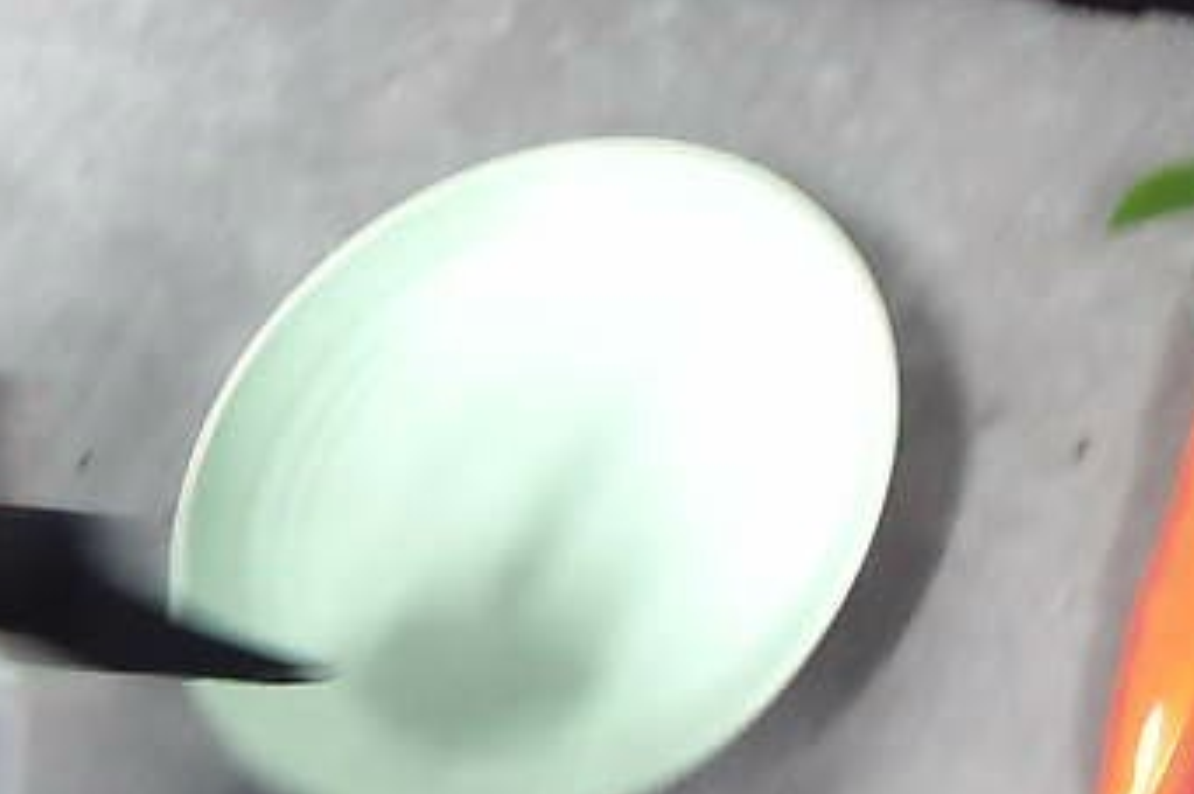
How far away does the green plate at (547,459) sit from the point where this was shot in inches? 16.9 inches
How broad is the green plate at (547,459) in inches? 8.0 inches
